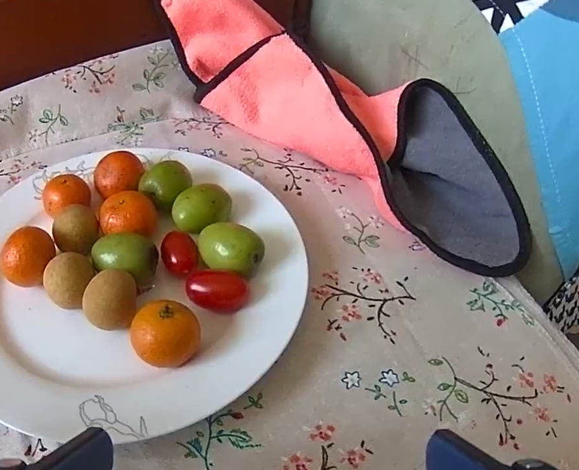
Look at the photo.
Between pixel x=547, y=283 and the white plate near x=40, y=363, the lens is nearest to the white plate near x=40, y=363.
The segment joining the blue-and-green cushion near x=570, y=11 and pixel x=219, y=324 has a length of 0.25 metres.
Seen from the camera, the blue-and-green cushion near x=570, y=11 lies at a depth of 0.21 metres.
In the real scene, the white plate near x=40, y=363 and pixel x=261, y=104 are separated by 0.25 metres, point to point.
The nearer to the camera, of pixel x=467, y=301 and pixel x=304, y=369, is pixel x=304, y=369.
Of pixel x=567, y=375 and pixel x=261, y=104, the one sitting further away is pixel x=261, y=104.
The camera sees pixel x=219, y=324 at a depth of 0.23 metres.
